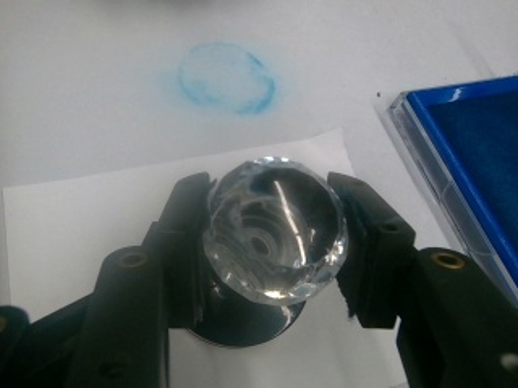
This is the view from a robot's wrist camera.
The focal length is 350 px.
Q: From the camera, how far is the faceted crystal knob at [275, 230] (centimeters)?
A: The depth is 8.8 cm.
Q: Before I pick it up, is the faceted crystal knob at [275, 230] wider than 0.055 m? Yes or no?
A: no
